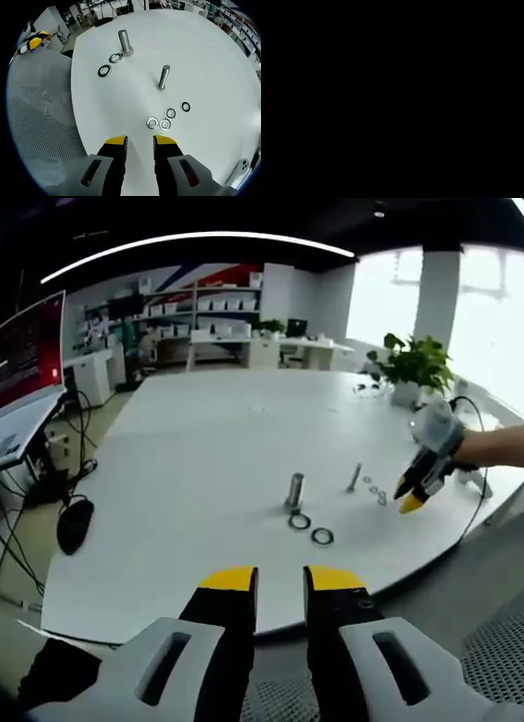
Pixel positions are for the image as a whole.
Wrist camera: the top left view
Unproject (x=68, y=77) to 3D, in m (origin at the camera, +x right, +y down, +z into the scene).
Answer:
(-0.237, -0.068, 0.220)

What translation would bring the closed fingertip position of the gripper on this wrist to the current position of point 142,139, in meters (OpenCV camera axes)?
(-0.003, 0.014, 0.003)

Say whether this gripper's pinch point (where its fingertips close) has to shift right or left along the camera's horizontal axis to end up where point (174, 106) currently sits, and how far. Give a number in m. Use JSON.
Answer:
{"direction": "right", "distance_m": 0.055}

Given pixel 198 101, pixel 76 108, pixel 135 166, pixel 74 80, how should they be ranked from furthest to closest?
pixel 74 80 > pixel 76 108 > pixel 198 101 > pixel 135 166

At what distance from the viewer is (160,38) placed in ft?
0.69

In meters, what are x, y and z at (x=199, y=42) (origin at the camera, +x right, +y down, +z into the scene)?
(0.223, -0.199, 0.199)

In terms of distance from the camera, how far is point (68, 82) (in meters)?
0.21

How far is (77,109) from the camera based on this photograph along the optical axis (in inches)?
6.46

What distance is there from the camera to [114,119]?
14.8cm

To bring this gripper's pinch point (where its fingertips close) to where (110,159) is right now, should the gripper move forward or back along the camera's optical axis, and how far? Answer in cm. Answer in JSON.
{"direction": "back", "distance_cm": 7.0}

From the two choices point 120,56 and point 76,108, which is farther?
point 120,56

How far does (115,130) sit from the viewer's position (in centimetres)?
14.1

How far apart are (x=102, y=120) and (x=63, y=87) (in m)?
0.19

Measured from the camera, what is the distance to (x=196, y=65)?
16.6 cm

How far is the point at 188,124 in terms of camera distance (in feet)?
0.42

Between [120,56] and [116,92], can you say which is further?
[120,56]

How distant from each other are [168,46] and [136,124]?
0.21 metres

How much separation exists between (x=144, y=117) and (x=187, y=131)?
82 mm

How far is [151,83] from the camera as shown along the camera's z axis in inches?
6.40

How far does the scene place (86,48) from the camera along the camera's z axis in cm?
24.4

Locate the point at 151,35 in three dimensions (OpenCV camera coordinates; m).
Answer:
(0.045, -0.200, 0.222)

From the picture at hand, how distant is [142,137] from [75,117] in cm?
15.3

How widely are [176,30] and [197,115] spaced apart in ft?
1.02

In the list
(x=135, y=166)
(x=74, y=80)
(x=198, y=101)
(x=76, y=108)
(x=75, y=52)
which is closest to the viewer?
(x=135, y=166)

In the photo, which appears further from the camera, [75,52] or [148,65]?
[75,52]

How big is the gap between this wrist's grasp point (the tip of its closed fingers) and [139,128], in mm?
13

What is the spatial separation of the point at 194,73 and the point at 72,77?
32.8 centimetres
